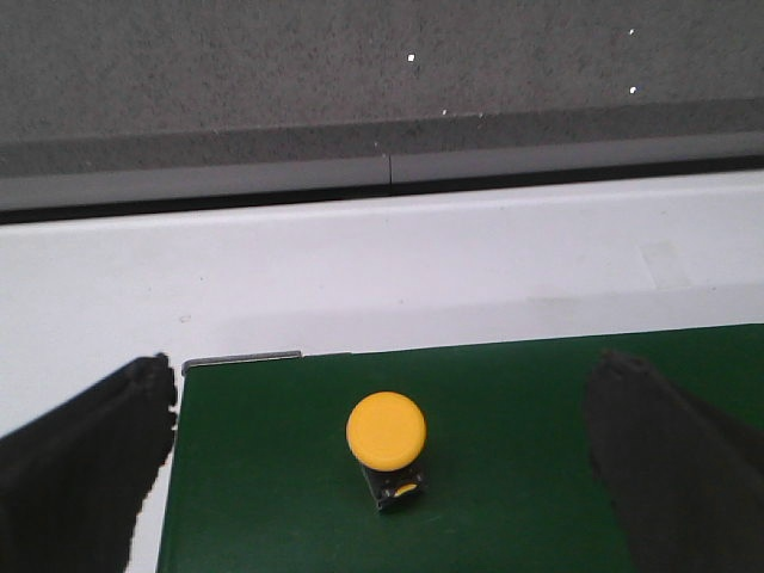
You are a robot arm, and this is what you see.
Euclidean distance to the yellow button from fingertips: 20.2 centimetres
